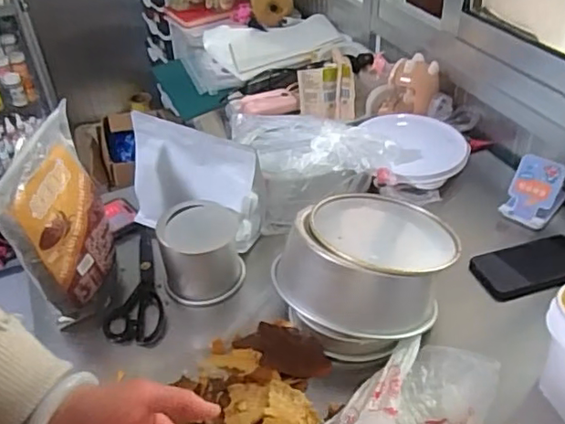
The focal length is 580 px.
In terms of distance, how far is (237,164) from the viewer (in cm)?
77.9

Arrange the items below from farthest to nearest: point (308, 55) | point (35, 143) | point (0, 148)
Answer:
point (0, 148) > point (308, 55) > point (35, 143)

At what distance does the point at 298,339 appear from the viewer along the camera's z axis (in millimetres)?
707

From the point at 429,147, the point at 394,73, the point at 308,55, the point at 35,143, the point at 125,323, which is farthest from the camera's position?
the point at 308,55

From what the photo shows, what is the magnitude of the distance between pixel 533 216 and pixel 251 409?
502 mm

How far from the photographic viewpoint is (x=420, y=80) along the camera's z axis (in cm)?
105.3

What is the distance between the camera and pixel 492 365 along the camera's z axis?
624mm

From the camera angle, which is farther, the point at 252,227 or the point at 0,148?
the point at 0,148

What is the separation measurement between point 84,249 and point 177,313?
151 mm

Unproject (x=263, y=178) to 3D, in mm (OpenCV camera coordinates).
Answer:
(-28, -48, 843)

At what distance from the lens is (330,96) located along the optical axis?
1098 millimetres

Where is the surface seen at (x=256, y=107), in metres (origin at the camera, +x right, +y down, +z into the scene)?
(-0.050, -0.204, 1.130)

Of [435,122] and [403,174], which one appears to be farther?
[435,122]

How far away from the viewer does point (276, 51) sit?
1.357 m

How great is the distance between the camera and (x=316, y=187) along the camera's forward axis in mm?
852

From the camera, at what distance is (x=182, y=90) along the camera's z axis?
138.0 centimetres

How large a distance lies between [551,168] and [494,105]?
20.4 cm

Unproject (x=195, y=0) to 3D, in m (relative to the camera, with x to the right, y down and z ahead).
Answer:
(-0.235, -0.572, 1.567)

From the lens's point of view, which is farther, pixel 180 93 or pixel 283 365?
pixel 180 93

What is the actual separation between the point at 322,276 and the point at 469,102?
1.871 ft

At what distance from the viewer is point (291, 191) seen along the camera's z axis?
0.847 m

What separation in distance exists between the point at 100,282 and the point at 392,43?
801 mm

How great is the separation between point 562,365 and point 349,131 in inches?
17.96
